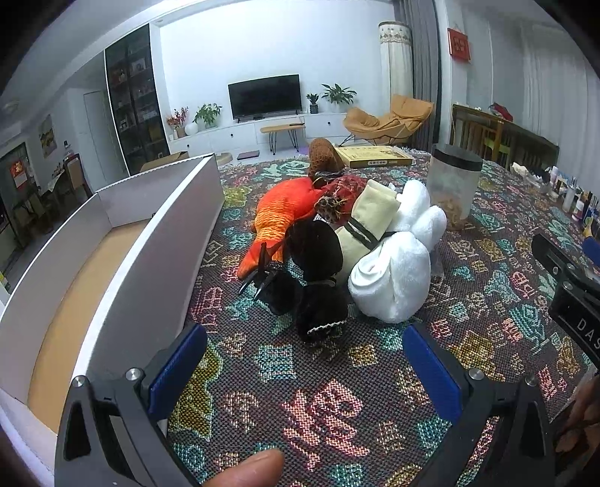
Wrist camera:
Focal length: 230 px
Q: Which is nearer to us in this shot, the orange toy at (x=281, y=217) or point (x=390, y=268)?
A: Point (x=390, y=268).
Q: Which is nearer to us in this shot, point (x=365, y=86) or the white plush at (x=394, y=277)?
A: The white plush at (x=394, y=277).
Q: Which is nearer to us in this shot, point (x=342, y=349) or point (x=185, y=84)?
A: Point (x=342, y=349).
Q: Which is nearer to us in this shot, point (x=320, y=177) or point (x=255, y=111)?
A: Point (x=320, y=177).
Q: How far does the camera sit from point (x=396, y=72) in millimeters? Roughly is fine.
A: 1813 mm.
Q: How far off is the orange toy at (x=281, y=217) from the white plush at (x=394, y=277) in millimeters? Roughly is fine.
A: 159 mm.
Q: how far is point (x=390, y=268) from point (x=396, y=72) in real life
I need it in millimeters. Roughly is fine.
A: 2831 mm.
